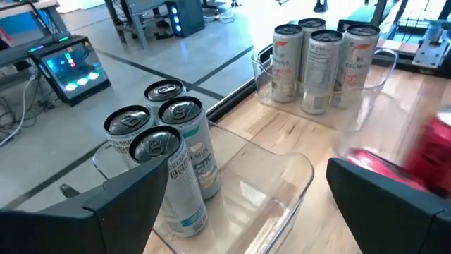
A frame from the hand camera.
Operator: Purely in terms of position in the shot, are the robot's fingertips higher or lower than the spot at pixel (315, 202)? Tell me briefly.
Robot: In the shot, the robot's fingertips appear higher than the spot at pixel (315, 202).
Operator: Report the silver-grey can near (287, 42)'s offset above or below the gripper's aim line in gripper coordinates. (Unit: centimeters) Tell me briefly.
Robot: Go 6.2 centimetres up.
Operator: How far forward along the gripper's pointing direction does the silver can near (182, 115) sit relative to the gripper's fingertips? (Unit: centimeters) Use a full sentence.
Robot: The along-axis distance from the fingertips to the silver can near (182, 115) works out to 16.6 centimetres.
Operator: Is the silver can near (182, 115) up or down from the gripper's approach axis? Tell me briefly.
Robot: Move down.
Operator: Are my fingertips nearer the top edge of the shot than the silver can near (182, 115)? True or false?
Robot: False.
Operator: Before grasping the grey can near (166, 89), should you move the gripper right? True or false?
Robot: false
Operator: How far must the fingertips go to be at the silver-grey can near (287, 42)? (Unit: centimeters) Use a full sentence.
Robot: The silver-grey can near (287, 42) sits 38.8 centimetres from the gripper's fingertips.
